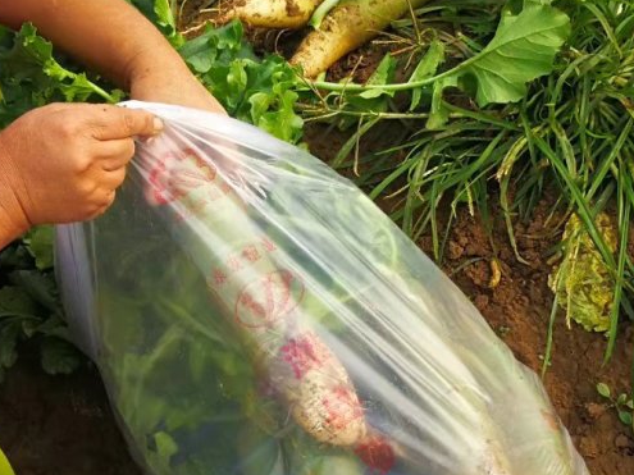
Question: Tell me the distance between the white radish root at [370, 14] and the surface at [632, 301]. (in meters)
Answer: 0.40 m.

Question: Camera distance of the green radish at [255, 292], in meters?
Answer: 1.34 m.

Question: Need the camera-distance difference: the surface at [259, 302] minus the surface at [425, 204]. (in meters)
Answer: -0.39 m.

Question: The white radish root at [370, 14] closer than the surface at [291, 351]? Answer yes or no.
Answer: No.

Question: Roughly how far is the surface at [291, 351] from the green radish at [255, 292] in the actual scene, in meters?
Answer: 0.05 m.

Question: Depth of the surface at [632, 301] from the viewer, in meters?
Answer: 1.65 m.

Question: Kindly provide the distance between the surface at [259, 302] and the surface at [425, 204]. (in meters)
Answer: 0.43 m.

